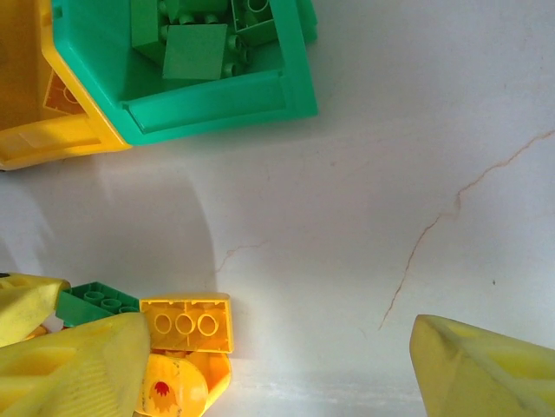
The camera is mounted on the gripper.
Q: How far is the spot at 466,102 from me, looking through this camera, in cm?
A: Maybe 18.2 centimetres.
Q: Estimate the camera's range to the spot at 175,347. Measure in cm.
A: About 21.2 centimetres.
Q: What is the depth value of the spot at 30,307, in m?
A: Its depth is about 0.219 metres.
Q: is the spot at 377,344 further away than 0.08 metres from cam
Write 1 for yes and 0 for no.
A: 1
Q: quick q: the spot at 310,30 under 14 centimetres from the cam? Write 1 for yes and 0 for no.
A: 0
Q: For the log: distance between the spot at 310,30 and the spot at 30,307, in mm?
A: About 246 millimetres apart.
